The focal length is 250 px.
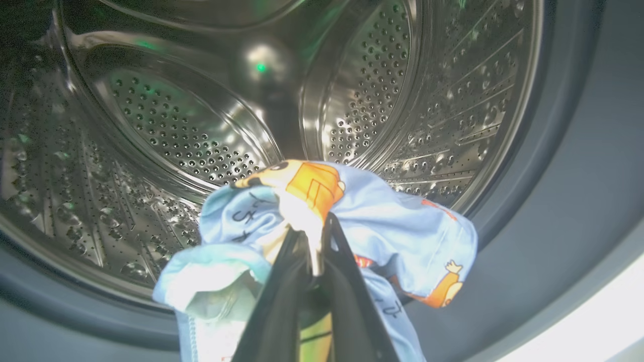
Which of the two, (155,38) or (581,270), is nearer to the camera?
(581,270)

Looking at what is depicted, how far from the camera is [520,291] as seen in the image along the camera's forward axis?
0.135 meters

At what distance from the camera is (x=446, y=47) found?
33.8cm

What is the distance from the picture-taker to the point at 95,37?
293mm

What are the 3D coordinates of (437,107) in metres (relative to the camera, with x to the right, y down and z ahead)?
(0.177, -0.101, 0.371)

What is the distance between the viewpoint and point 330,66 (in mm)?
379

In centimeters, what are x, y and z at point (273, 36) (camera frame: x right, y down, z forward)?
(-6.2, -18.5, 32.8)

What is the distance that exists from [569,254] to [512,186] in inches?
2.09

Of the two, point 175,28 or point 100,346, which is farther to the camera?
point 175,28

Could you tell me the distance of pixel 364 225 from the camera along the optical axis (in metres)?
0.112

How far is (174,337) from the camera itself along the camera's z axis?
17.4 centimetres

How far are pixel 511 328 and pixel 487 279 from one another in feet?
0.095

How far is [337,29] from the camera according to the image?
349mm

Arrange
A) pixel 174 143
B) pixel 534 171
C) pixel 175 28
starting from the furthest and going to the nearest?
pixel 174 143 → pixel 175 28 → pixel 534 171

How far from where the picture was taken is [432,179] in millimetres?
362

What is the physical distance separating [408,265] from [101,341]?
7.32 inches

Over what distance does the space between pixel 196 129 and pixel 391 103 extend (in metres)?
0.328
